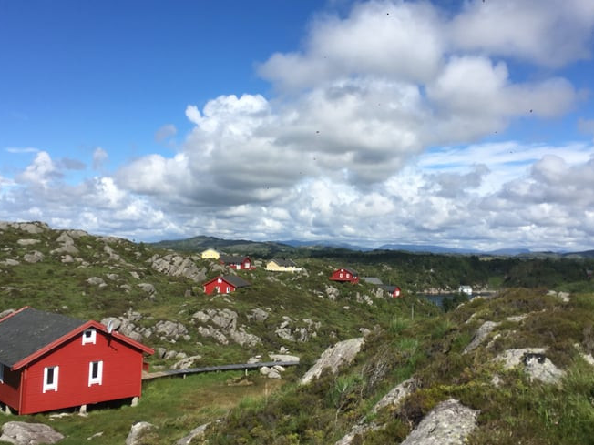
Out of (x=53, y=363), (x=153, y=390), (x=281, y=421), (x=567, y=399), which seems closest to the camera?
(x=567, y=399)

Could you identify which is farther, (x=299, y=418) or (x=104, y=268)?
(x=104, y=268)

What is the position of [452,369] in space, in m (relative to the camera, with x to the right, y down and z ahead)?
(4.27, 4.04, 11.66)

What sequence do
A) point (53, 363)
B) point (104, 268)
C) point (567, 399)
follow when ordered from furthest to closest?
point (104, 268) → point (53, 363) → point (567, 399)

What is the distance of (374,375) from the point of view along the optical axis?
14.8 metres

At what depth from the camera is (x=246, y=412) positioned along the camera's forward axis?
634 inches

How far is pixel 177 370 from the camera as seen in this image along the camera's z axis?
42175mm

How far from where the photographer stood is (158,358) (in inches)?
1935

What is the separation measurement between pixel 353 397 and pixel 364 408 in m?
1.63

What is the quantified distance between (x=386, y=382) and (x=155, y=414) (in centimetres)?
2316

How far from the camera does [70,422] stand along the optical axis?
28.9 m

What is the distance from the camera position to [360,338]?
22.1 m

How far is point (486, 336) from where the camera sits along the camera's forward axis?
1386 cm

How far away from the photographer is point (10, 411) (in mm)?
29770

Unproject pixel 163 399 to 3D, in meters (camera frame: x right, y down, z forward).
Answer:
(-10.95, 14.58, 34.56)

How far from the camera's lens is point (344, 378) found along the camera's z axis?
15593mm

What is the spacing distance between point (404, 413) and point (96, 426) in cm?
2594

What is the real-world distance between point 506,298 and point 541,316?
4.55m

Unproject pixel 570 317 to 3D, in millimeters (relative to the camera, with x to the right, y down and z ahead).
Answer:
(8790, 3050, 13619)

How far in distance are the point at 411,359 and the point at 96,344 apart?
2668 cm

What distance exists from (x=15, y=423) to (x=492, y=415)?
28.2 metres

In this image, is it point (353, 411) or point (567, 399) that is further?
point (353, 411)

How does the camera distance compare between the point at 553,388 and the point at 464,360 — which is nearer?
the point at 553,388
